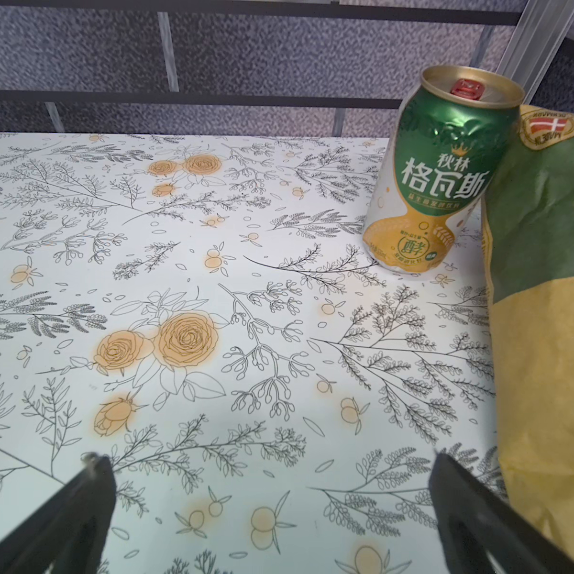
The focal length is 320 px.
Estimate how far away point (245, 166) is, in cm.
33.9
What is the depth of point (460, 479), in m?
0.08
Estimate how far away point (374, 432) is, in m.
0.17
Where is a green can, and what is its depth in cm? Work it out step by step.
Location: (459, 114)
Endpoints: (388, 145), (484, 189)
Size in the image = sqrt((484 - 388)**2 + (189 - 145)**2) = 106 px
Physical size ~ 6.2 cm
Distance = focal length * physical size / size in the image = 320 * 6.2 / 106 = 18.7 cm
